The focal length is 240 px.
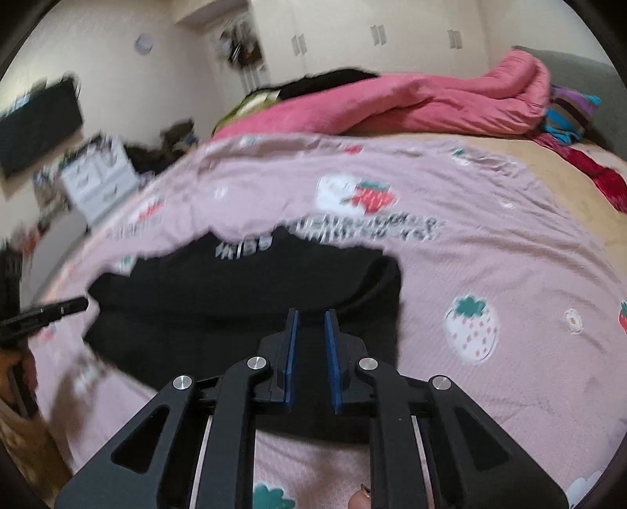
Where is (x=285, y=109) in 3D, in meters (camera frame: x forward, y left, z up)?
(0.759, 0.099, 0.543)

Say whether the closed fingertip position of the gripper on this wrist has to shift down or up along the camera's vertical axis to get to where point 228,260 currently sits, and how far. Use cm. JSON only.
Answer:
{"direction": "up", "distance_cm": 3.2}

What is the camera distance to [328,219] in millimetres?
361

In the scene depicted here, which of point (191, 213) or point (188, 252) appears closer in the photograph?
point (188, 252)

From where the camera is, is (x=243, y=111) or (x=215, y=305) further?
(x=243, y=111)

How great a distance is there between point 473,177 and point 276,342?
1.598 ft

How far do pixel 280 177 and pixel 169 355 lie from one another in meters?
0.42

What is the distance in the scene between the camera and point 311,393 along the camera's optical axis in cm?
15.4

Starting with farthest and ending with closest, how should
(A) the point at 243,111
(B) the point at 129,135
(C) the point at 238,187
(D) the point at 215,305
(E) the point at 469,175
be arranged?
(B) the point at 129,135
(A) the point at 243,111
(C) the point at 238,187
(E) the point at 469,175
(D) the point at 215,305

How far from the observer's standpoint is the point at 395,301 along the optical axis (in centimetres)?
21.5

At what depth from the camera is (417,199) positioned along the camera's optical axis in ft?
1.18

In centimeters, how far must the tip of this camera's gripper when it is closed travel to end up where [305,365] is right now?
6.5

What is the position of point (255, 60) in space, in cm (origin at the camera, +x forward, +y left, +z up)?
(217.6, 69.9, 245.4)

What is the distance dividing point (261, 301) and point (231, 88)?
350.4 centimetres

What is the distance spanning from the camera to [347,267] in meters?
0.26

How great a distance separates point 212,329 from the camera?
0.22m

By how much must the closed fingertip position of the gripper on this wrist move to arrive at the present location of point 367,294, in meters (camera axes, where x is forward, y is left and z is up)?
(0.083, -0.049, 0.003)

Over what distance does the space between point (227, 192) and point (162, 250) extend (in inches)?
7.92

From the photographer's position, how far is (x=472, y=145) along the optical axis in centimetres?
47.1

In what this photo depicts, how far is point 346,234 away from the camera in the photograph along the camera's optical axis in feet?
1.07

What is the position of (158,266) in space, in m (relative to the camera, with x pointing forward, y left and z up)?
(0.335, 0.251, -0.015)

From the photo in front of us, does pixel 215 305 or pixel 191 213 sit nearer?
pixel 215 305

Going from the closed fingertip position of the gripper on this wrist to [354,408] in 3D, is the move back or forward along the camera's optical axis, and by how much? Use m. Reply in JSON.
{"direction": "back", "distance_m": 0.069}

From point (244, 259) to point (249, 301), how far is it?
0.08m

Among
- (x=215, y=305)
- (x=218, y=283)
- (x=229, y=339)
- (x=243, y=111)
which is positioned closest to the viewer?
(x=229, y=339)

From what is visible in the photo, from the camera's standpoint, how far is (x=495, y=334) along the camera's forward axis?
0.17 metres

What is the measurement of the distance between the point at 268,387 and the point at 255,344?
0.14 meters
